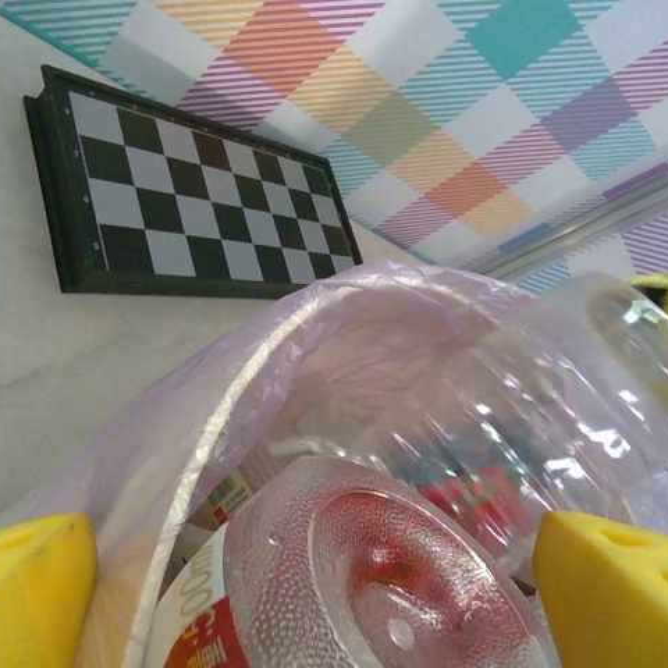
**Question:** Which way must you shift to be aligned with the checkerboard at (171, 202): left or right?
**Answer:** left

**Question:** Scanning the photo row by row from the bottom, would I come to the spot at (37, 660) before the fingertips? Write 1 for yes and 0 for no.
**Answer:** 1

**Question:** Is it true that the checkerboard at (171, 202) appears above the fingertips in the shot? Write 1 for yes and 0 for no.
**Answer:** 1

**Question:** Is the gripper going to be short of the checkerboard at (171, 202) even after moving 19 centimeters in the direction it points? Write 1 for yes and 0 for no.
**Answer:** 1

